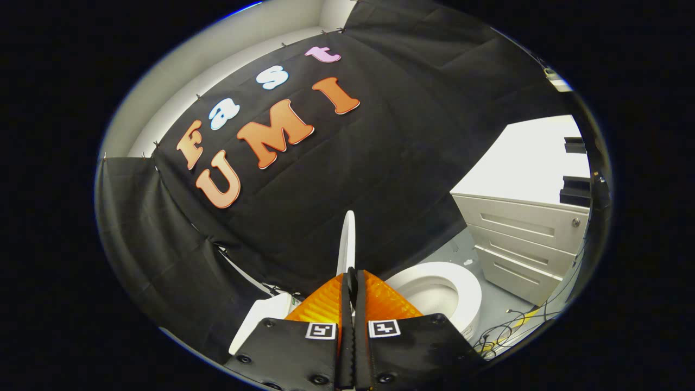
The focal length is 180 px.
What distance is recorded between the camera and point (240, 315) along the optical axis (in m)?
0.721

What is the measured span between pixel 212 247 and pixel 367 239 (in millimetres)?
1081

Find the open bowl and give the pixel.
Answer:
[431, 296]

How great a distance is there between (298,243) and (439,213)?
95.8cm

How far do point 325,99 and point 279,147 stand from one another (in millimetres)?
427

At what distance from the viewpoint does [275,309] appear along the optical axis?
0.456 meters

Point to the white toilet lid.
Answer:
[346, 241]

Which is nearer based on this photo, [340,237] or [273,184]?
[273,184]

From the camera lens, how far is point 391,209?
1.063m

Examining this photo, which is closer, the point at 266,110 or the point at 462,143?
the point at 266,110

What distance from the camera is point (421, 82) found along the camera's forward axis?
871mm

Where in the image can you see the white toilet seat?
[469,293]

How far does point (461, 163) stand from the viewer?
1.032 meters

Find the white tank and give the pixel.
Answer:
(253,315)

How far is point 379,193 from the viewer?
1024 millimetres

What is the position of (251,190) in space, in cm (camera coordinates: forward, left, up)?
(92.9, 59.8, 8.0)

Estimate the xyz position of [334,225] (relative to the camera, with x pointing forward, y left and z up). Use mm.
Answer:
(1046, 109, -153)

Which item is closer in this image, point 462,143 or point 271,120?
point 271,120

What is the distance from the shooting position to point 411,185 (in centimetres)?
103.7

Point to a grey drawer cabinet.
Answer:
(524, 239)

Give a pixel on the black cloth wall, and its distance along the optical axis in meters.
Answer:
(353, 179), 0.984 meters

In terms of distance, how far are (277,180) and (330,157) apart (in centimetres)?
33.2

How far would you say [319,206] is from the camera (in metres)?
1.000
